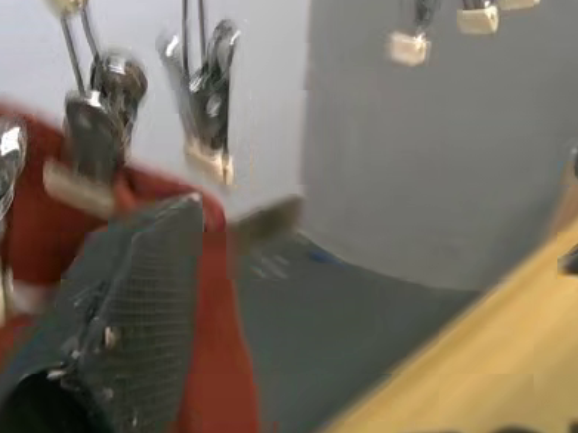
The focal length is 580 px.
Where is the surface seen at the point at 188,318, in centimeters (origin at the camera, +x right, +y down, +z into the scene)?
(-1.6, 1.6, 10.1)

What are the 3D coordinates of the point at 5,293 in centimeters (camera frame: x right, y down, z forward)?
(-7.5, 2.0, 16.8)

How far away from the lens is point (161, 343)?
0.280ft

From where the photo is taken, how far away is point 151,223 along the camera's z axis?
91 mm

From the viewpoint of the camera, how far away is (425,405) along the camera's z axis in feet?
1.172

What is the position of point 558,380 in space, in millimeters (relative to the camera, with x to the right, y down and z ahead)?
(171, 104, 372)

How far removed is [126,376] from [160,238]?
0.023 metres

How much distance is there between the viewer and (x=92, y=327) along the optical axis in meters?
0.070

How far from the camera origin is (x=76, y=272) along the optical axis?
0.081m

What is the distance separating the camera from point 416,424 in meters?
0.348

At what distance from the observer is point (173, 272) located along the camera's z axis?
94 mm

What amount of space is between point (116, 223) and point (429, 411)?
12.00 inches

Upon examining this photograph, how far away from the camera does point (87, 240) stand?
0.090 m

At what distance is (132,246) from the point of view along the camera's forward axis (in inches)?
3.26
